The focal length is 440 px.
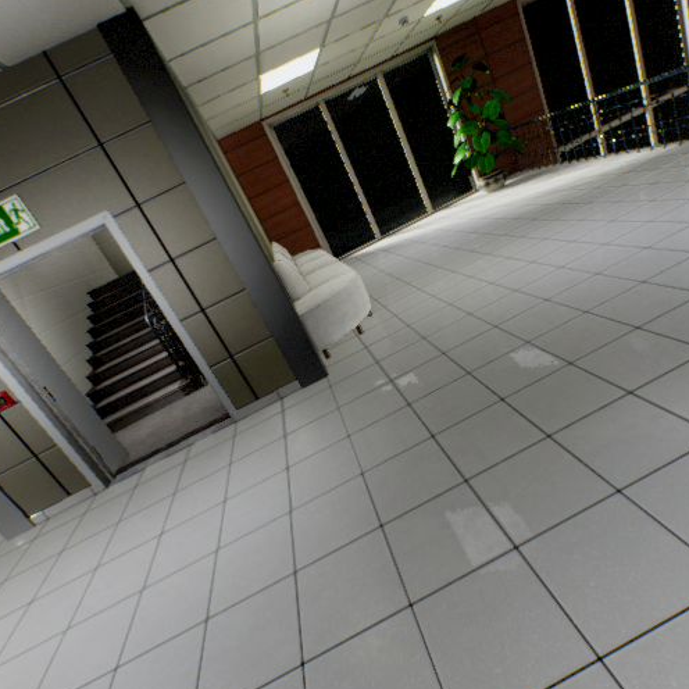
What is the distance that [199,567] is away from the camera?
2.67 m

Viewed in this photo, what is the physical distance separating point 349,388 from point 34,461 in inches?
119

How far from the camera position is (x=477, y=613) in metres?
1.65

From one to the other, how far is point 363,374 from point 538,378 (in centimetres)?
167

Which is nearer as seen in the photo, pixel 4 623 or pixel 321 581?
pixel 321 581

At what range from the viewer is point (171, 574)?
273 centimetres

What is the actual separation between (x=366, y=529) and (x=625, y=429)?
1391 mm

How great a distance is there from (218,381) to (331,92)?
760cm

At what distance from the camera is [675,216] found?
409 cm

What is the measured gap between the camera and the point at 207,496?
3.38 m

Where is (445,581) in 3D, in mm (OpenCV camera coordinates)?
(428, 997, 1832)

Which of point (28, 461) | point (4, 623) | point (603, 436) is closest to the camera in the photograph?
point (603, 436)

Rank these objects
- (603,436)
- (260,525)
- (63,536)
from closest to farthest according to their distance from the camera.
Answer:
(603,436) → (260,525) → (63,536)

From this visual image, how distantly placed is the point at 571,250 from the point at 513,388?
242 cm

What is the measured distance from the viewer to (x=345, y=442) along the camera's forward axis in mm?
3177

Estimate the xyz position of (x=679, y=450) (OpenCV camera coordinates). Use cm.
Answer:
(146, 46, 186)

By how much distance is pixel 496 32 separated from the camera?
31.4ft

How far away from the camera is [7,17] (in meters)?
2.88

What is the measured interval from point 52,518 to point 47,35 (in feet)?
13.3

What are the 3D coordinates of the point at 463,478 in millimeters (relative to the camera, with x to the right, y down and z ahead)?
(635, 712, 2316)

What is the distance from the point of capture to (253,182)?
31.6 ft

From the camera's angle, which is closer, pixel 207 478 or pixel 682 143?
pixel 207 478

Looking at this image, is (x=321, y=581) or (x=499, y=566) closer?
(x=499, y=566)
